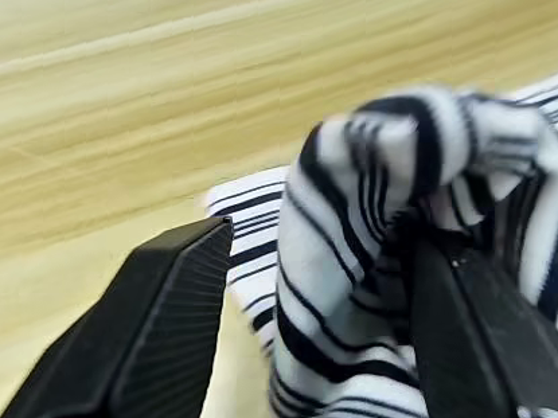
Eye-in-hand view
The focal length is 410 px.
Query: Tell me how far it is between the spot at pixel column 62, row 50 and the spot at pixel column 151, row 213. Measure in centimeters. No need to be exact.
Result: 16 cm.
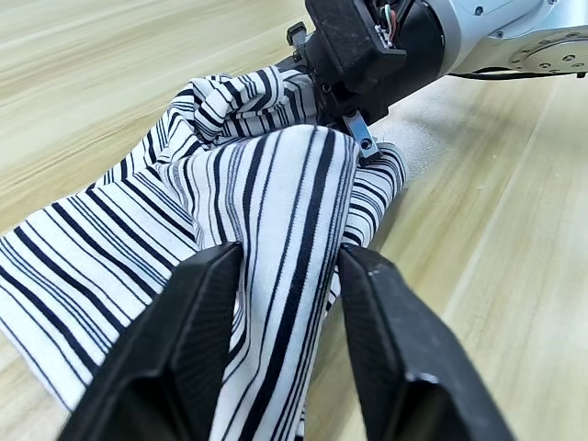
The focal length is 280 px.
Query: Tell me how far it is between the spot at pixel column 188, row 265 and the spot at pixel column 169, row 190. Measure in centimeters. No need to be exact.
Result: 12 cm.
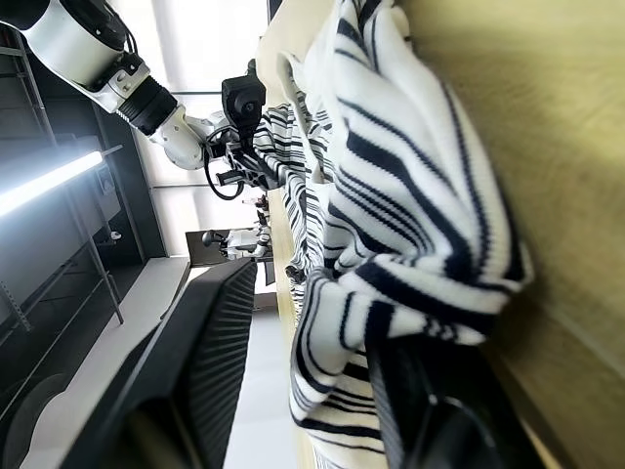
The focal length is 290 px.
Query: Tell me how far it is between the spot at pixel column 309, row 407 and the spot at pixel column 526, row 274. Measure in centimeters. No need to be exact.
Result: 7 cm.
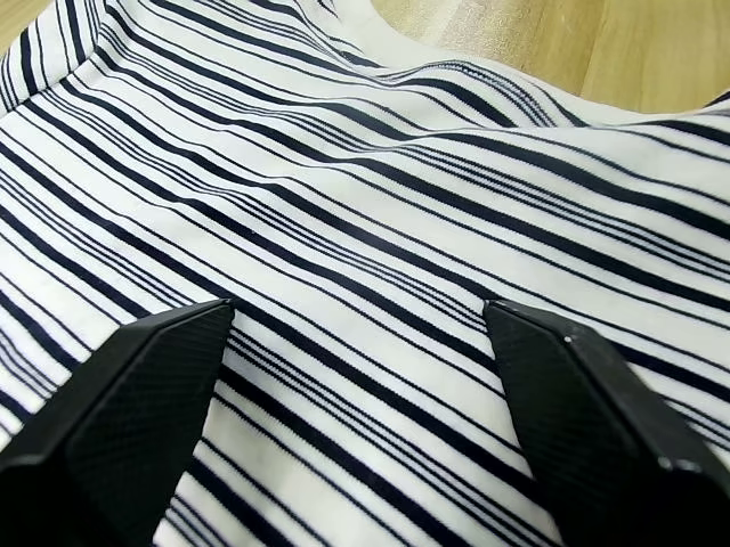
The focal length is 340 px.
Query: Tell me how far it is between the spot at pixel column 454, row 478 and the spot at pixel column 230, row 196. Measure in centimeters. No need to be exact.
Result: 11 cm.
